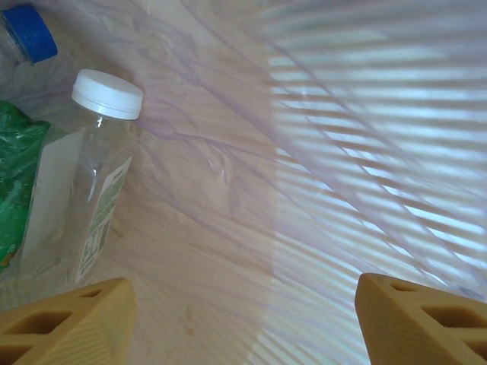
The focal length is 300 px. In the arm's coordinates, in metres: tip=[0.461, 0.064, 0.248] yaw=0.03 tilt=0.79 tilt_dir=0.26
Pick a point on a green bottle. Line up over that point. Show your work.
Green bottle: pixel (23, 134)
Going straight down, the gripper lands at: (96, 192)
Error right in the picture ≈ -0.027 m
Error up in the picture ≈ 0.035 m
Picture right, in the arm's axes = (cos(yaw), sin(yaw)) = (cos(0.03), sin(0.03)) = (1.000, 0.030)
Picture up, in the arm's axes = (-sin(yaw), cos(yaw)) = (-0.030, 1.000)
Move = error right * picture right + error up * picture up = -0.027 * (1.000, 0.030) + 0.035 * (-0.030, 1.000) = (-0.028, 0.034) m
New position = tip + move = (0.461, 0.064) + (-0.028, 0.034) = (0.433, 0.098) m
Length of the move = sqrt((-0.028)^2 + 0.034^2) = 0.044 m
Lined up before moving (within 0.02 m)? 0.044 >= 0.02, so no
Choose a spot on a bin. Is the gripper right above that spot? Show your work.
Bin: pixel (310, 157)
Going straight down, the gripper lands at: (96, 192)
Error right in the picture ≈ 0.045 m
Error up in the picture ≈ 0.035 m
Picture right, in the arm's axes = (cos(yaw), sin(yaw)) = (cos(0.03), sin(0.03)) = (1.000, 0.030)
Picture up, in the arm's axes = (-sin(yaw), cos(yaw)) = (-0.030, 1.000)
Move = error right * picture right + error up * picture up = 0.045 * (1.000, 0.030) + 0.035 * (-0.030, 1.000) = (0.044, 0.036) m
New position = tip + move = (0.461, 0.064) + (0.044, 0.036) = (0.505, 0.100) m
Length of the move = sqrt(0.044^2 + 0.036^2) = 0.057 m
Lined up (within 0.02 m)? 0.057 >= 0.02, so no
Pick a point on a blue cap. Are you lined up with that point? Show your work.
Blue cap: pixel (26, 24)
Going straight down, the gripper lands at: (96, 192)
Error right in the picture ≈ -0.014 m
Error up in the picture ≈ 0.097 m
Picture right, in the arm's axes = (cos(yaw), sin(yaw)) = (cos(0.03), sin(0.03)) = (1.000, 0.030)
Picture up, in the arm's axes = (-sin(yaw), cos(yaw)) = (-0.030, 1.000)
Move = error right * picture right + error up * picture up = -0.014 * (1.000, 0.030) + 0.097 * (-0.030, 1.000) = (-0.017, 0.097) m
New position = tip + move = (0.461, 0.064) + (-0.017, 0.097) = (0.444, 0.161) m
Length of the move = sqrt((-0.017)^2 + 0.097^2) = 0.098 m
Lined up (within 0.02 m)? 0.098 >= 0.02, so no
